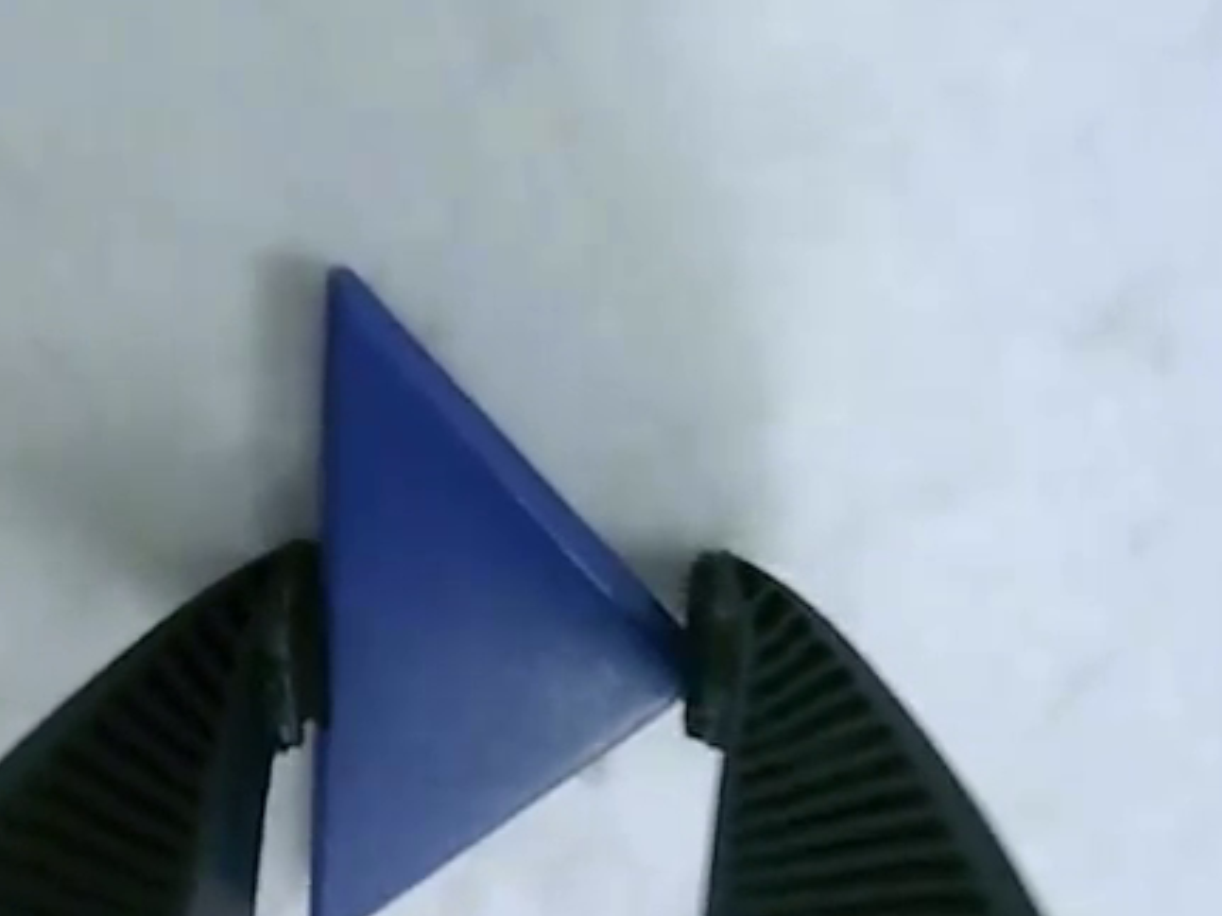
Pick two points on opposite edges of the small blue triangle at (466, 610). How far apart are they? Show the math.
Real size ≈ 3.1 cm
Edges: (323, 608), (666, 615)
Size in pixels = √((666 − 323)² + (615 − 608)²) = 343 px
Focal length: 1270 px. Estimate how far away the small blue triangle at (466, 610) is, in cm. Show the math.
Depth = focal length × real size ÷ size in pixels = 1270 × 3.1 ÷ 343 = 11.5 cm
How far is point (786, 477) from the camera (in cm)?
11.5
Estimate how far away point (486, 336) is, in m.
0.106
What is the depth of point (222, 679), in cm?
10.2
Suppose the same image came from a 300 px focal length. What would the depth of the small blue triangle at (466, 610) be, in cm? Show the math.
Depth = focal length × real size ÷ size in pixels = 300 × 3.1 ÷ 343 = 2.7 cm
